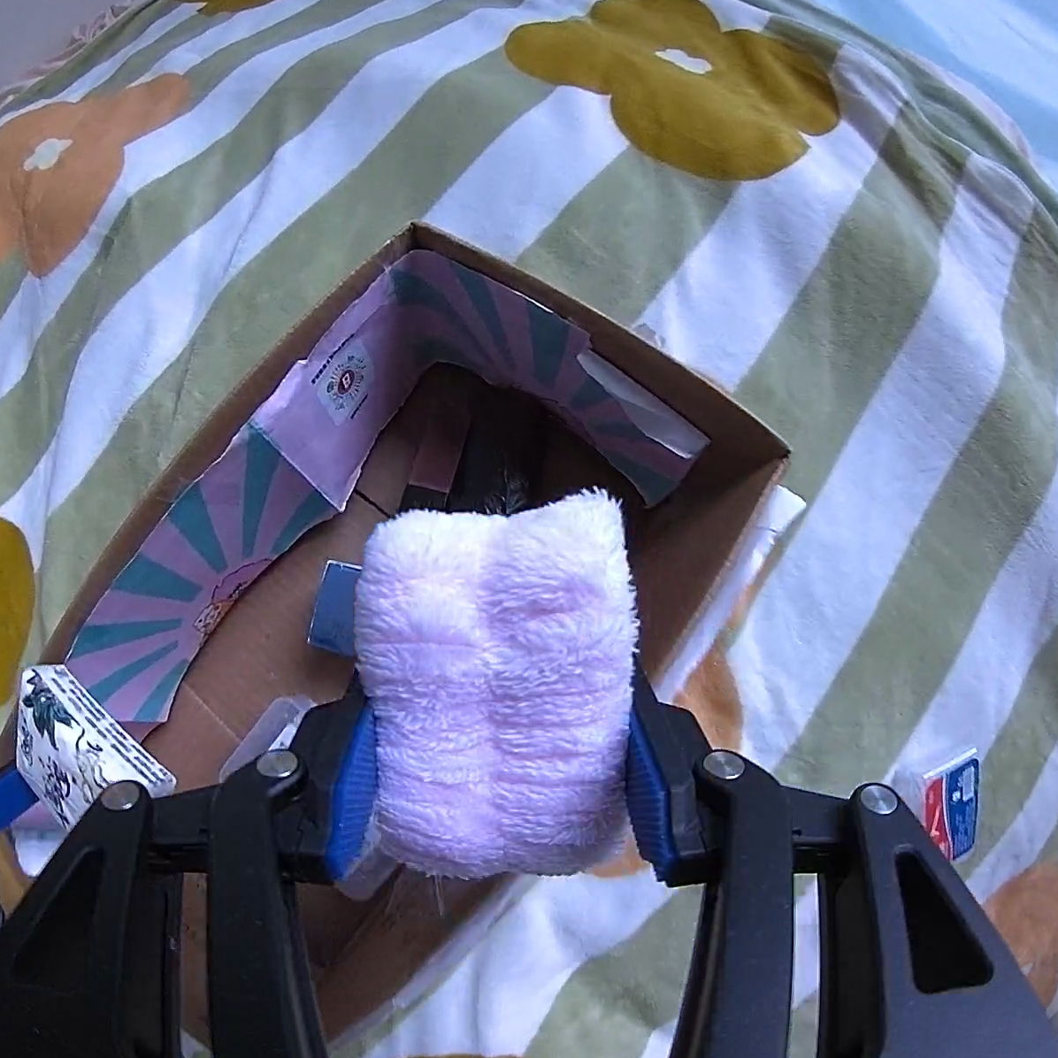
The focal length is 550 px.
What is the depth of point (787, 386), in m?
0.255
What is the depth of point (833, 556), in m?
0.241
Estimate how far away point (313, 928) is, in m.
0.216
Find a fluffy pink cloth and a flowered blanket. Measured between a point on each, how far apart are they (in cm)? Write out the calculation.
Fluffy pink cloth: pixel (496, 632), depth ≈ 9.4 cm
Flowered blanket: pixel (767, 188), depth ≈ 25.8 cm
Offset across the image ≈ 28.2 cm
Depth offset = 25.8 - 9.4 = 16.4 cm
Distance = sqrt(offset across the image^2 + depth offset^2) = sqrt(28.2^2 + 16.4^2) = 32.6 cm
